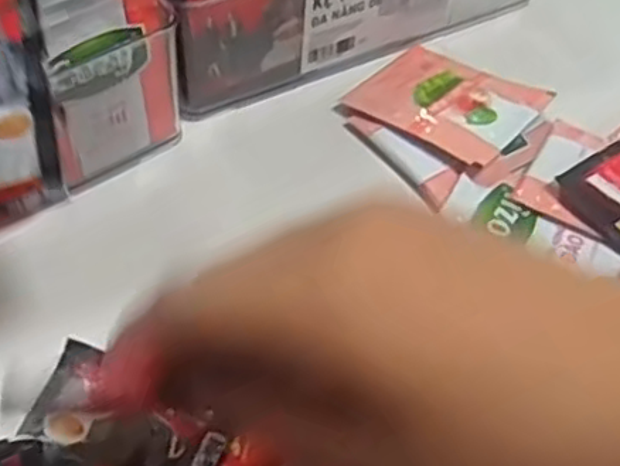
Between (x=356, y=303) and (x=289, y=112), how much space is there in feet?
0.718

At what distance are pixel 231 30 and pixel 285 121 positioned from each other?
5.1 cm

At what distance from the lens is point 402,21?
39.6 centimetres

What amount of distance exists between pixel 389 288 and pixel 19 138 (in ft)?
0.421

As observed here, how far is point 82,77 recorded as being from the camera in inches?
12.09

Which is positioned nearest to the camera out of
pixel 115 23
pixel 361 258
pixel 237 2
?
pixel 361 258

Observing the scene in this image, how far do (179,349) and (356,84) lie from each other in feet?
0.749

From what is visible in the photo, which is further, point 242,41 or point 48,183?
point 242,41

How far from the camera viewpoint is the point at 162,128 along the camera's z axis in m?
0.350

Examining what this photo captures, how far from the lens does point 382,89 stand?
38.1 cm

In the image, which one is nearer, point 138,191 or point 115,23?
point 115,23

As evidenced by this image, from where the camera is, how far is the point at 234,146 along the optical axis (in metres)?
0.365

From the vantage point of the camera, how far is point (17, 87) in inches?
9.18

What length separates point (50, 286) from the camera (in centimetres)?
32.4

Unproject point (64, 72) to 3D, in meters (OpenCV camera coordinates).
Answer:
(-0.095, -0.062, 0.302)

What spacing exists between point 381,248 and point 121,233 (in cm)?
18.3

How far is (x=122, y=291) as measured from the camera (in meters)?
0.328

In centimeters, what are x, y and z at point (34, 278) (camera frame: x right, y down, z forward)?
(-11.4, 1.9, 32.4)

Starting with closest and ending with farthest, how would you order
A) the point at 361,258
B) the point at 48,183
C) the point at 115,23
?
the point at 361,258 < the point at 48,183 < the point at 115,23

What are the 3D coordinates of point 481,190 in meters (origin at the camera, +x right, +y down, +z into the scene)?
(0.071, -0.018, 0.347)

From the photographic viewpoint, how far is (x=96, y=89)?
31.5 cm

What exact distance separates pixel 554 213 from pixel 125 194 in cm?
17.8

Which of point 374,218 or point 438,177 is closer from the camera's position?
point 374,218
